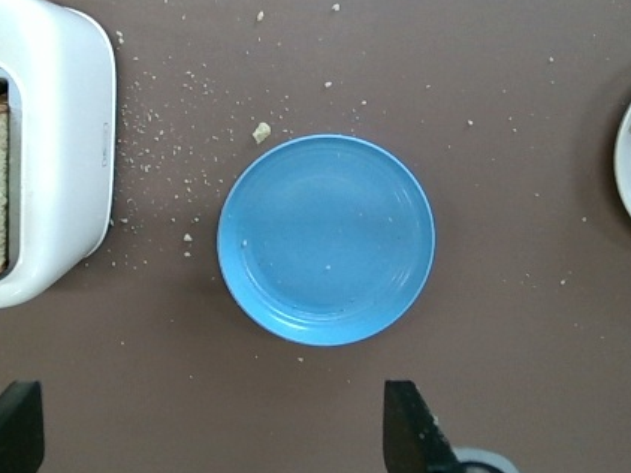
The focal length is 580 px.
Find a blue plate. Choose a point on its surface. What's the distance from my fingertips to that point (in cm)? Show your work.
Where the fingertips would meet: at (215, 393), depth ≈ 16.4 cm
Blue plate: at (328, 234), depth ≈ 54.3 cm
Ahead = object depth - fingertip depth = 54.3 - 16.4 = 37.9 cm
Right of the fingertips ≈ 8.2 cm
Down from the fingertips ≈ -0.6 cm
Straight-line distance = √(ahead² + right² + down²) = √(37.9² + 8.2² + (-0.6)²) = 38.8 cm
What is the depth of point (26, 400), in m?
0.139
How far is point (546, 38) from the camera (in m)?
0.520
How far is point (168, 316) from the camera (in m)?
0.562
